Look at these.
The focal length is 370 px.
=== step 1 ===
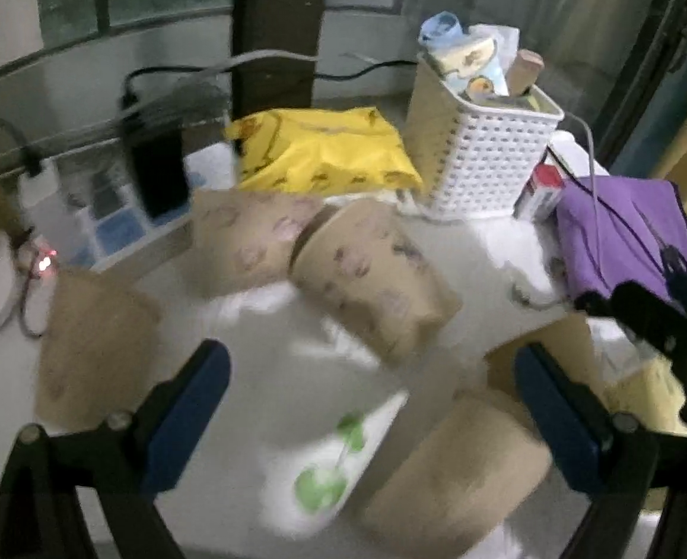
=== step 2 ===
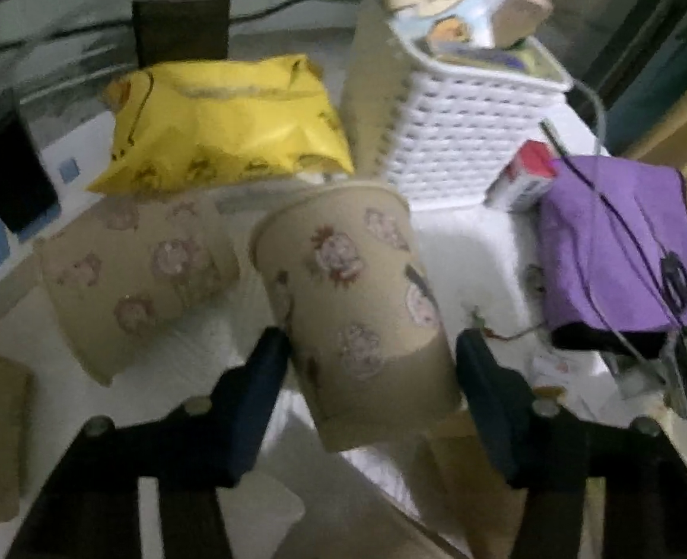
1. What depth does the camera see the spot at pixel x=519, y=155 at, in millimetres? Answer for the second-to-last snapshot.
The camera is 247 millimetres from the spot at pixel x=519, y=155.
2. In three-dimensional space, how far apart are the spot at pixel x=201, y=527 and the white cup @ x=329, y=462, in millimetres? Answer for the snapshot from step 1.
About 96 millimetres.
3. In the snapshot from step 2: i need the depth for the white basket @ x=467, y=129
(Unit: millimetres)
Looks like 165 millimetres.
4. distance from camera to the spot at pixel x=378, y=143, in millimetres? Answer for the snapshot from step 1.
Roughly 252 millimetres from the viewpoint.
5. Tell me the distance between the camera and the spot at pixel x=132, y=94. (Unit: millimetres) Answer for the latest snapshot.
About 148 millimetres from the camera.
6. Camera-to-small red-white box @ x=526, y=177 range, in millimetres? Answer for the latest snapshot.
Around 204 millimetres.
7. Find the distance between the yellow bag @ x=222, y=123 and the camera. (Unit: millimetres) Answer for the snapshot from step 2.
It's 154 millimetres away.
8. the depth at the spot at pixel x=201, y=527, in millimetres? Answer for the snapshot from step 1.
Close to 154 millimetres.
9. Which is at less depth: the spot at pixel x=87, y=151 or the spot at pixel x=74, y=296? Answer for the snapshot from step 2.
Closer: the spot at pixel x=74, y=296
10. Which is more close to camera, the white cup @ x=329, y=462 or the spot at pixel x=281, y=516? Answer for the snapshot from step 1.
The white cup @ x=329, y=462, it seems.
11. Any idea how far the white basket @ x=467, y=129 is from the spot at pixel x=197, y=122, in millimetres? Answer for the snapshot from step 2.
I'd say 133 millimetres.
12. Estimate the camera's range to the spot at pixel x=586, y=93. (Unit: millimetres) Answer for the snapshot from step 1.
Roughly 635 millimetres.
